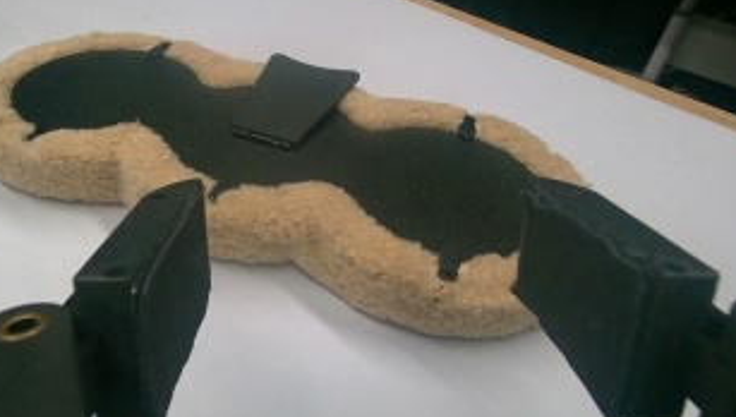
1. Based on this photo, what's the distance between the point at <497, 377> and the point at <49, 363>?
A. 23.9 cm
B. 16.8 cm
B.
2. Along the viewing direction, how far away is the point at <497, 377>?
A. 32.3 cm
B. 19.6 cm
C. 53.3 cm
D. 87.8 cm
B.
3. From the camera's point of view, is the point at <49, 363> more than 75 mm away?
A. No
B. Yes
A.
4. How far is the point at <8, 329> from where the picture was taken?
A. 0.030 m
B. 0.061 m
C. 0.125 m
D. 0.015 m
B.
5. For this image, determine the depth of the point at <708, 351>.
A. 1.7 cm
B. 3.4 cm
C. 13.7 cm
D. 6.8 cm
D.
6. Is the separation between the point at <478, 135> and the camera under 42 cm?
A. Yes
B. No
A.
